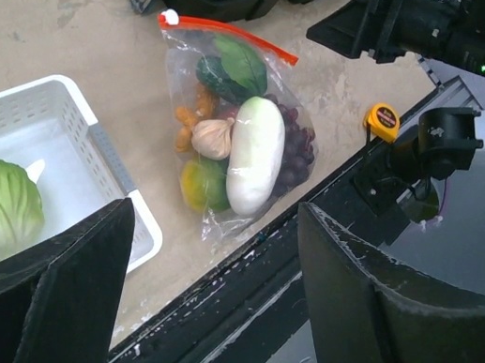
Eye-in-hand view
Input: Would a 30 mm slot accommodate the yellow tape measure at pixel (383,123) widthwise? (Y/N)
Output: N
